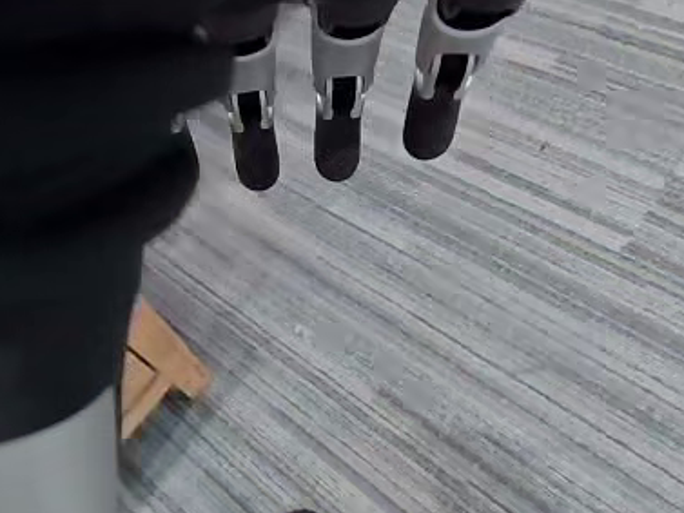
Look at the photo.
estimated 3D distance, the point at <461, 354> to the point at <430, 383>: 5 centimeters
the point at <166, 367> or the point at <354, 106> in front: the point at <354, 106>
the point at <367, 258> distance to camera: 71 centimeters
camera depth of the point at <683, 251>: 70 centimeters
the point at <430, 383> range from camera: 65 centimeters
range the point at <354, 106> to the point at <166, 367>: 49 centimeters
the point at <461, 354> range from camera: 66 centimeters
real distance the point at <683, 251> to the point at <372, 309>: 33 centimeters
